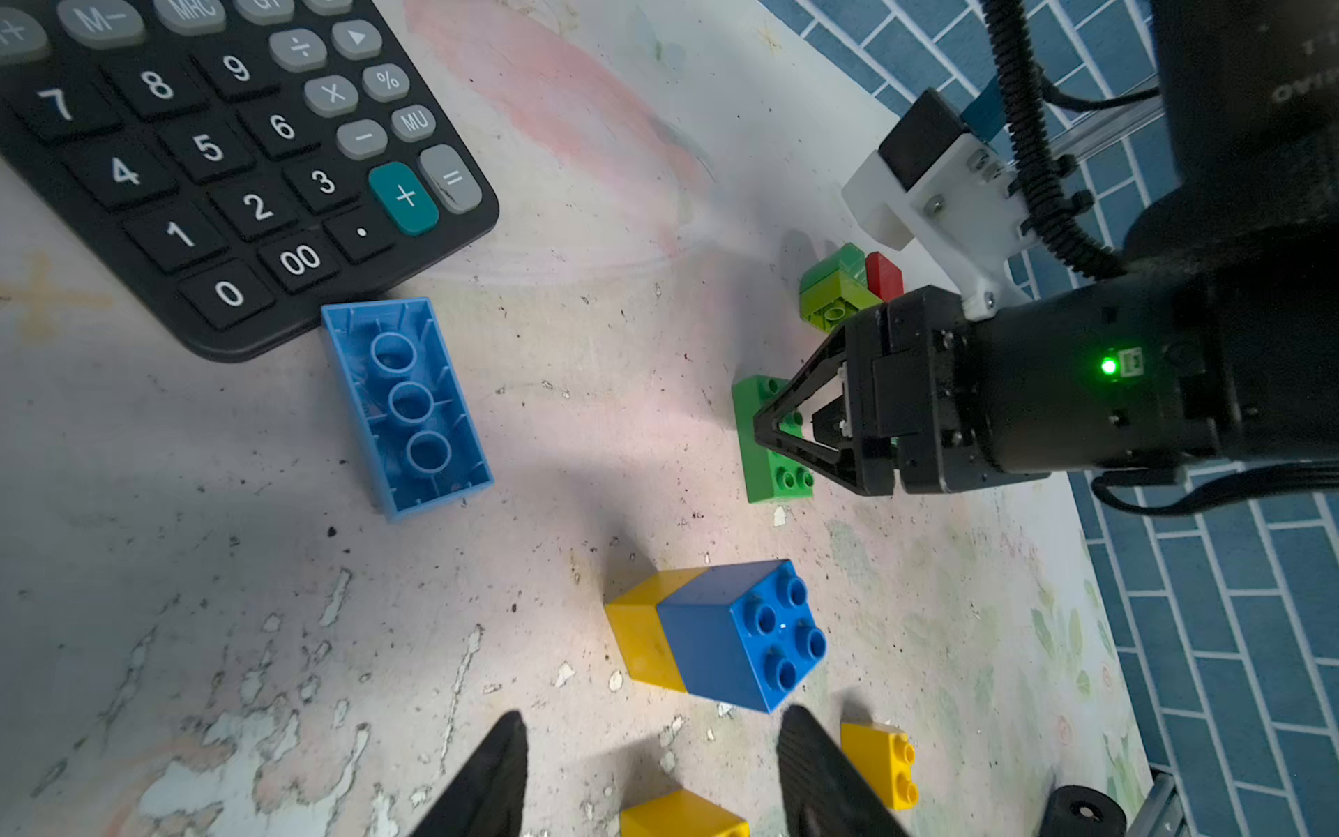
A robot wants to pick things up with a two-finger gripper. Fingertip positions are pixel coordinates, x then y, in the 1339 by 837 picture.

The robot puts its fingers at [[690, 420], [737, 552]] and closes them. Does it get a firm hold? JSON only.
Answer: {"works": false, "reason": "finger_hits_object"}

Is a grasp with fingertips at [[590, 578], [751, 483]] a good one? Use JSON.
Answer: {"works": false, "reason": "misses"}

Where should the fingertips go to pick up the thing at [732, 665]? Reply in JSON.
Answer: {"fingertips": [[716, 762], [725, 507]]}

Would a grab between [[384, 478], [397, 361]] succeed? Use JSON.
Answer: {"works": false, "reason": "too_narrow"}

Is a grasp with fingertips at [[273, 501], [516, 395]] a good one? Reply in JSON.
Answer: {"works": true}

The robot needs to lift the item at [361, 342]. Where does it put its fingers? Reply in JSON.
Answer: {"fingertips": [[310, 440], [481, 400]]}

